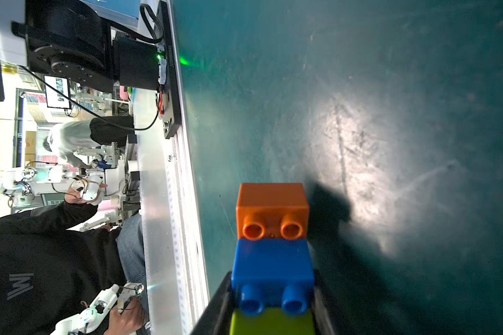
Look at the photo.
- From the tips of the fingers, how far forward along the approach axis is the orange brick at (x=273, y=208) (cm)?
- ~1.1 cm
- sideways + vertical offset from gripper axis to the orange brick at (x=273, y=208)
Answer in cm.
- 0.2 cm right, 3.6 cm up
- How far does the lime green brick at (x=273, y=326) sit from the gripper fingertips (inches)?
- ~0.7 in
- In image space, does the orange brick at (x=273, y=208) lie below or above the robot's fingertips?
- Above
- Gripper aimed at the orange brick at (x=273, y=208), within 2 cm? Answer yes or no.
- No
